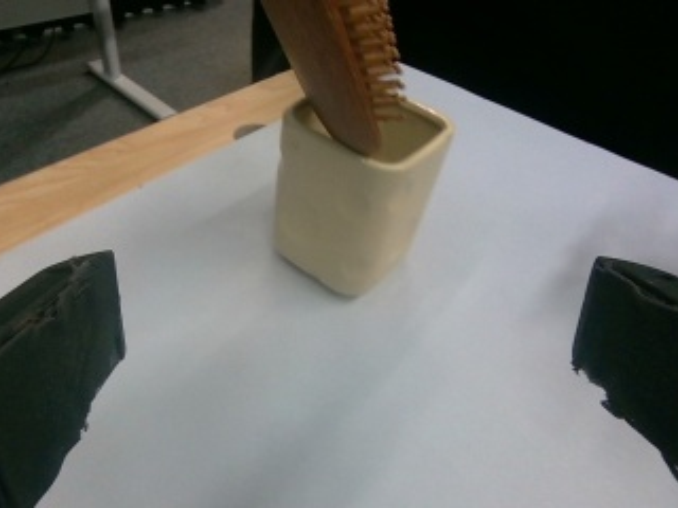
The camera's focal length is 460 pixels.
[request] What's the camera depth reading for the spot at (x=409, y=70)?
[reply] 59.2 cm, roughly.
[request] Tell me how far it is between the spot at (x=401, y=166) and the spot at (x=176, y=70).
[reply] Estimated: 182.3 cm.
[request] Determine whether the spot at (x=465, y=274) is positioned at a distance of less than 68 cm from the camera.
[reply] yes
